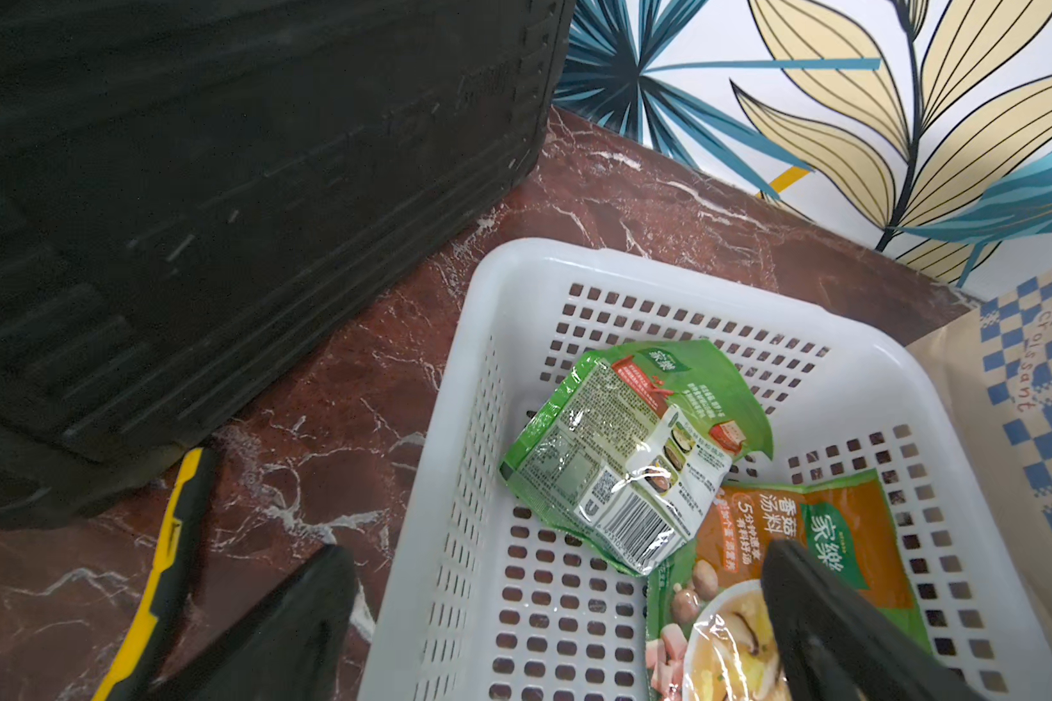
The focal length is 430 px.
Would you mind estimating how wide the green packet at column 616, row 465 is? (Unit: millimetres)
Maybe 130 millimetres.
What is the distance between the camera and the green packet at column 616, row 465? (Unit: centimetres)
The green packet at column 616, row 465 sits about 25 centimetres away.
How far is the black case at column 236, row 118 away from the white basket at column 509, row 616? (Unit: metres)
Estimated: 0.24 metres.
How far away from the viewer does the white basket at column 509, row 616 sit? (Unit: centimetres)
22 centimetres, roughly.
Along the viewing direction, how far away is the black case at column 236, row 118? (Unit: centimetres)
14 centimetres from the camera.
